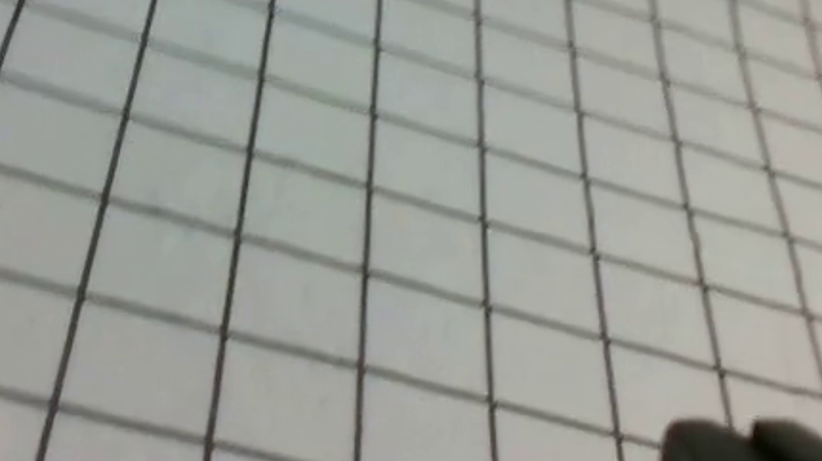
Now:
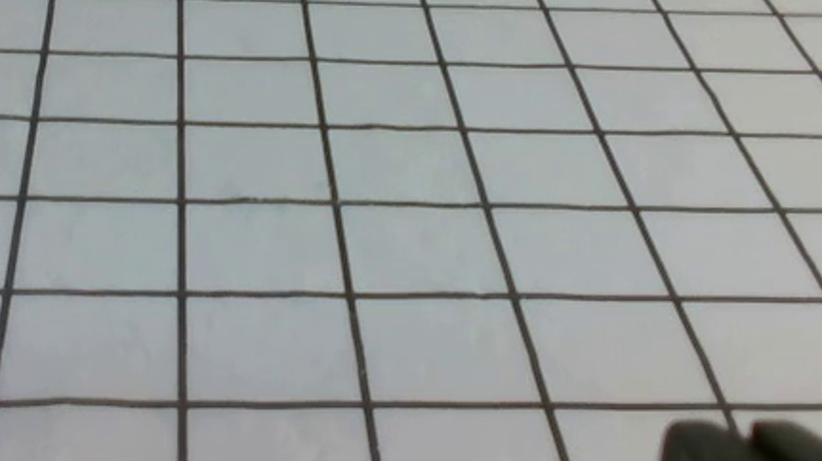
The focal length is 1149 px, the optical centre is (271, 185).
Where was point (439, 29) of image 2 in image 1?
[381, 74]
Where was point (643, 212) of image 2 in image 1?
[493, 312]
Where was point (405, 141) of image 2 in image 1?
[316, 188]
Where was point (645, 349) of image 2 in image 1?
[449, 446]
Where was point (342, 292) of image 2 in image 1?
[218, 326]
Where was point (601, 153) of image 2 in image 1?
[478, 245]
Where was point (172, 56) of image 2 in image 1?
[137, 36]
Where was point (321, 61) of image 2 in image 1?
[268, 80]
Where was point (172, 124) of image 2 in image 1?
[117, 114]
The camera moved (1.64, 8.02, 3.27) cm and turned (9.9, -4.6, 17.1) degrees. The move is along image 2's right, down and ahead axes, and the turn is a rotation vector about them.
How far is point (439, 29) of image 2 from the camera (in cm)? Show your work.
Match in image 1: (381, 74)
Lens distortion: small
Corrected for the turn = (381, 74) rotated by (-9.9, 4.6, -17.1) degrees = (465, 229)
Disparity in y = 229 − 29 = 200 px
Pixels from centre = 229 − 185 = 44 px
Depth = (focal length × move down − pixels from centre × move ahead) ÷ disparity = (1149 × 8.02 − 44 × 3.27) ÷ 200 = (9214.98 − 143.88) ÷ 200 = 9071.1 ÷ 200 = 45.4 cm
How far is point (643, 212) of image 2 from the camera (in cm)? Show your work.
Match in image 1: (493, 312)
Lens distortion: small
Corrected for the turn = (493, 312) rotated by (-9.9, 4.6, -17.1) degrees = (657, 431)
Disparity in y = 431 − 212 = 219 px
Pixels from centre = 431 − 185 = 246 px
Depth = (focal length × move down − pixels from centre × move ahead) ÷ disparity = (1149 × 8.02 − 246 × 3.27) ÷ 219 = (9214.98 − 804.42) ÷ 219 = 8410.56 ÷ 219 = 38.4 cm
